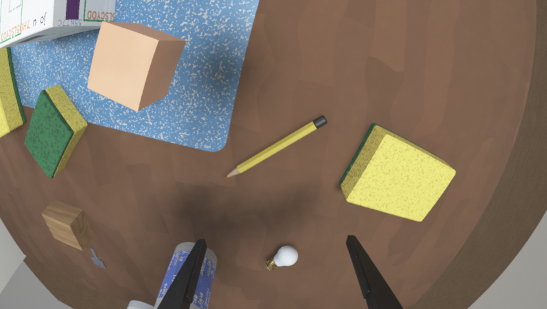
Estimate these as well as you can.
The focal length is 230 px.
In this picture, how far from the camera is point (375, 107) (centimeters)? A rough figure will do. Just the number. 18
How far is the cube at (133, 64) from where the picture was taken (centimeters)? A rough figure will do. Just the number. 12
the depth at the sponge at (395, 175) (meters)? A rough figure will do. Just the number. 0.18
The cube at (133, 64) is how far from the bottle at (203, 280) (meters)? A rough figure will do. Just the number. 0.22
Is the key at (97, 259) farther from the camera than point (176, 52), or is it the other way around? key at (97, 259)
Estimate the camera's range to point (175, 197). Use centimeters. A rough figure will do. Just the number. 23
